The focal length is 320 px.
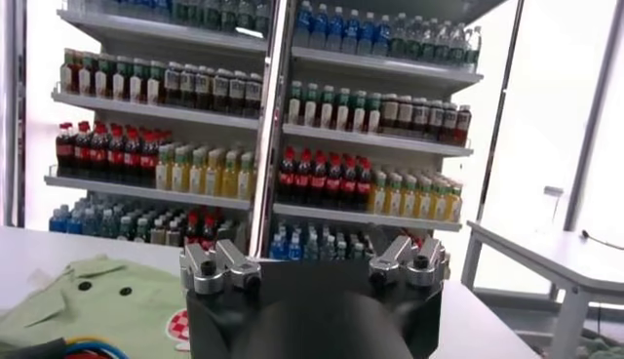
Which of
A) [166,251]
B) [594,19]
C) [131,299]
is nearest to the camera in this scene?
[131,299]

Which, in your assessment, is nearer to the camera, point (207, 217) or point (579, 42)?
point (207, 217)

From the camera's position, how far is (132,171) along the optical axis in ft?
4.664

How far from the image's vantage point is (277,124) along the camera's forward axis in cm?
133.8

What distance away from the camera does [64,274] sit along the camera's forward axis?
42.3 cm

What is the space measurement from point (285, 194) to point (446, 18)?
125.8 centimetres

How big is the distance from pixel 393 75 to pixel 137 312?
4.814 ft

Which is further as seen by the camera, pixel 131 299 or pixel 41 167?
pixel 41 167

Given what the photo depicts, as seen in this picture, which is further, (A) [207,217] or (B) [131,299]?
(A) [207,217]

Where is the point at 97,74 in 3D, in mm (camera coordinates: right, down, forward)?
(-939, -469, 1382)

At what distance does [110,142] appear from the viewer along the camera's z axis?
4.588 feet

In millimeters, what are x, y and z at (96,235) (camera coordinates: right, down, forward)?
(-982, 233, 1433)

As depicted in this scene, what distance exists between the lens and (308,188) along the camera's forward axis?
4.862 ft

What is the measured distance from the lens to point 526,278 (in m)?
2.215

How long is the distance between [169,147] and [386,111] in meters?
0.990

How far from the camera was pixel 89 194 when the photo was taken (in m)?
1.712

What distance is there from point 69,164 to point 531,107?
2.554 meters

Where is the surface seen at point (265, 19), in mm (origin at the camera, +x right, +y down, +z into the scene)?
(-220, -717, 1415)

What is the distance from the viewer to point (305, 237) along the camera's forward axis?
1.568 m

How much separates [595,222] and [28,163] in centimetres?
374.7

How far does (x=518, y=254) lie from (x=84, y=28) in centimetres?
200.7

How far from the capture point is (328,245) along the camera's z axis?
4.837 feet

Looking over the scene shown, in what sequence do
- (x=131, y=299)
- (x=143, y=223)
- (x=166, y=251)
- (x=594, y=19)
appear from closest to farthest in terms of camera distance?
(x=131, y=299), (x=166, y=251), (x=143, y=223), (x=594, y=19)
